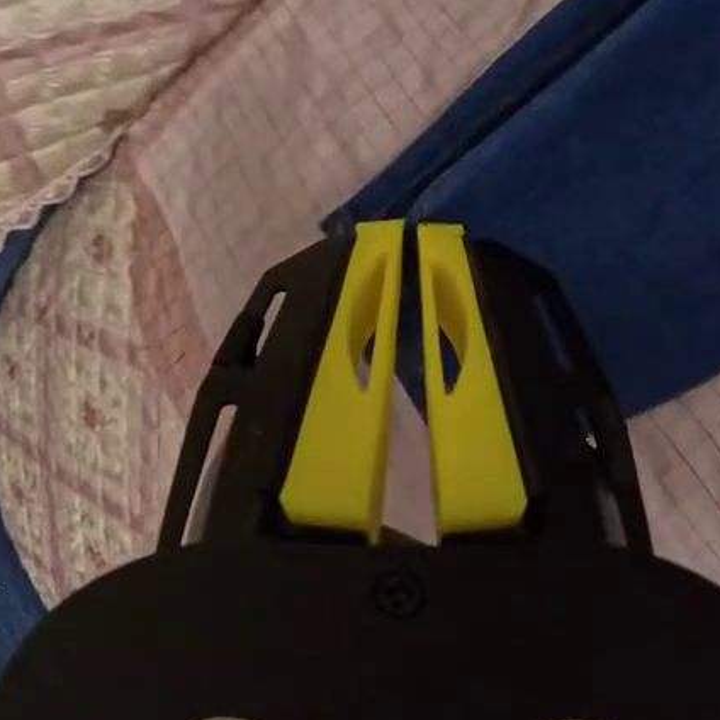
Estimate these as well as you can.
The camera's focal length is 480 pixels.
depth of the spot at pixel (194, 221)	14.2in.
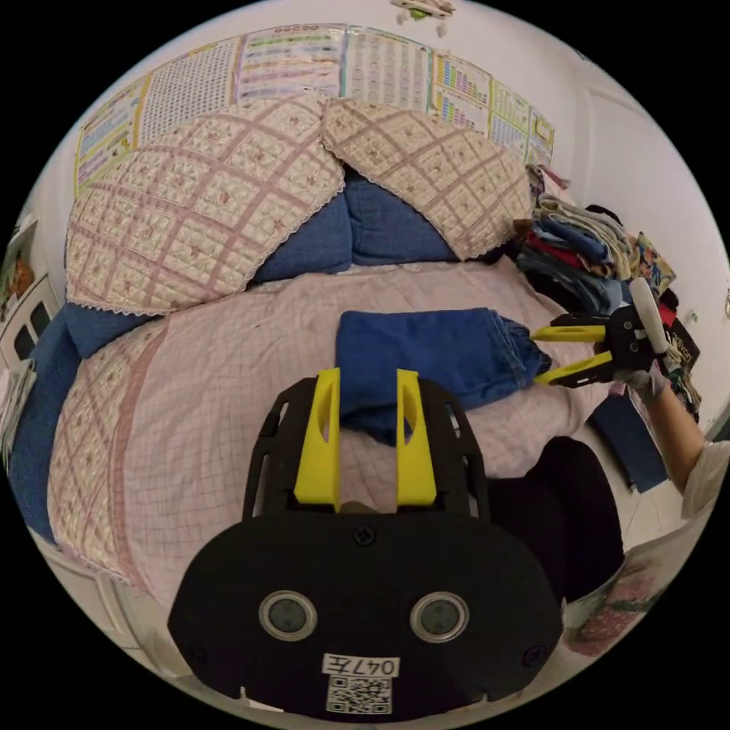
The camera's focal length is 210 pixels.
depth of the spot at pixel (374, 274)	24.7in.
